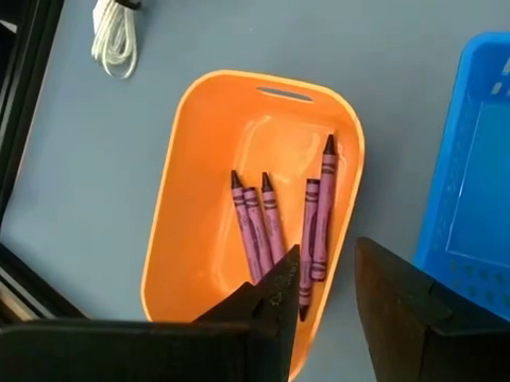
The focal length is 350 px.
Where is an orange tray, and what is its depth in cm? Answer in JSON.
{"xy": [255, 121], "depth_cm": 22.7}
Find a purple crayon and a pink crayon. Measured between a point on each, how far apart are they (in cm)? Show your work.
Purple crayon: pixel (328, 169), depth ≈ 20.7 cm
Pink crayon: pixel (311, 181), depth ≈ 21.1 cm
Difference in the image plane ≈ 1.2 cm
Depth difference = 21.1 - 20.7 = 0.4 cm
Straight-line distance = √(difference in the image plane² + depth difference²) = √(1.2² + 0.4²) = 1.3 cm
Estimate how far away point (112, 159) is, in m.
0.29
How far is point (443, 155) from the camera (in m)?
0.14
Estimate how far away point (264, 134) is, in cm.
22.9
